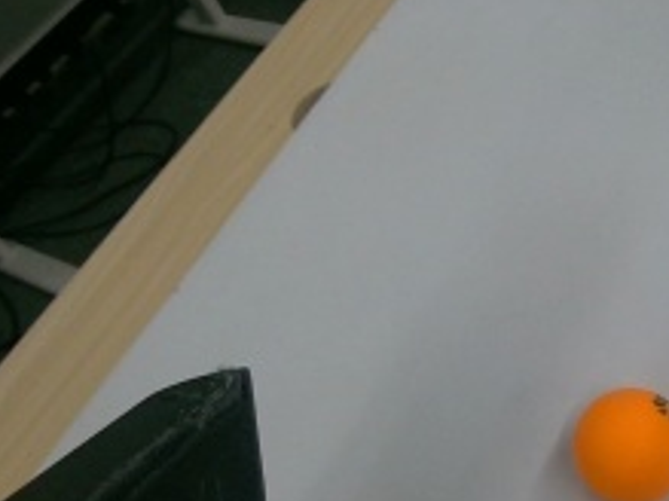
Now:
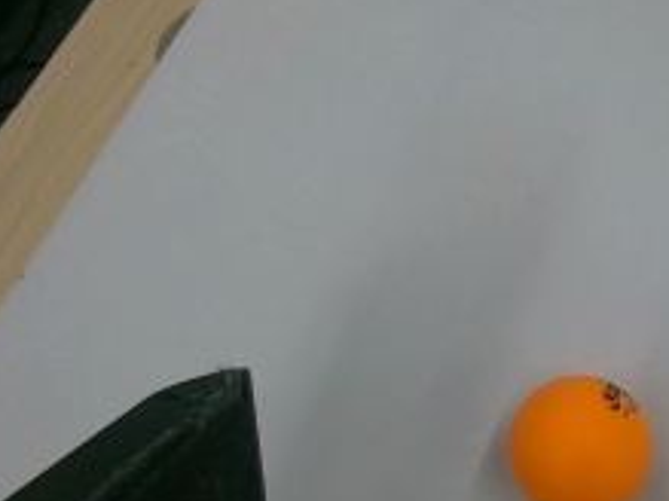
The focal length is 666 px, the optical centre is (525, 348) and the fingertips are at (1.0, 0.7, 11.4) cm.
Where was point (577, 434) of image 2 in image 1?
[629, 436]
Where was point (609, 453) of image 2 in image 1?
[655, 452]
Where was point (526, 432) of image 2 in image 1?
[587, 434]
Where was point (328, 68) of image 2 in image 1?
[436, 138]
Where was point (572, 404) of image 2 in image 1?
[626, 410]
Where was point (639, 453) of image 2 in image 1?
out of view
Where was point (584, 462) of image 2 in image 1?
[633, 460]
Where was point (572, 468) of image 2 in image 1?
[622, 465]
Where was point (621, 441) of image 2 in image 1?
[666, 441]
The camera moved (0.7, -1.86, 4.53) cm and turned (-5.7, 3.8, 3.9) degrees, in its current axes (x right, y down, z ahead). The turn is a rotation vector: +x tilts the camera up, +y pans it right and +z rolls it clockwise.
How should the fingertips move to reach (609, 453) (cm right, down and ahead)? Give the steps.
Match in image 1: (655, 452)
Lens distortion: small
Without the rotation = (655, 452) rotated by (5.7, -3.8, -3.9) degrees = (613, 377)
Parallax in y = 377 - 453 = -76 px
Pixels from centre = 377 - 348 = 29 px
Depth = (focal length · move down - pixels from centre · move ahead) / parallax = (666 · (-1.86) - 29 · 4.53) / (-76) = (-1238.76 - 131.37) / (-76) = -1370.13 / (-76) = 18.0 cm
Right of the camera = (x - centre x) · depth / focal length = (609 - 525) · 18.0 / 666 = 2.3 cm
Down from the camera = (y - centre y) · depth / focal length = (453 - 348) · 18.0 / 666 = 2.8 cm
From the fingertips = (right, down, depth) - fingertips = (2.3, 2.8, 18.0) - (1.0, 0.7, 11.4) = (1.3, 2.1, 6.6) cm
If I closed now, would that point be between the fingertips? no
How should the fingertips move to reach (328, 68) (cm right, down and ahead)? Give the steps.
Match in image 1: (436, 138)
Lens distortion: small
Without the rotation = (436, 138) rotated by (5.7, -3.8, -3.9) degrees = (369, 68)
Parallax in x = 369 - 328 = 41 px
Pixels from centre = 369 - 525 = -156 px
Depth = (focal length · move right - pixels from centre · move ahead) / parallax = (666 · 0.7 - (-156) · 4.53) / 41 = (466.2 - (-706.68)) / 41 = 1172.88 / 41 = 28.6 cm
Right of the camera = (x - centre x) · depth / focal length = (328 - 525) · 28.6 / 666 = -8.5 cm
Down from the camera = (y - centre y) · depth / focal length = (68 - 348) · 28.6 / 666 = -12.0 cm
From the fingertips = (right, down, depth) - fingertips = (-8.5, -12.0, 28.6) - (1.0, 0.7, 11.4) = (-9.5, -12.7, 17.2) cm
If I closed now, would that point be between the fingertips? no
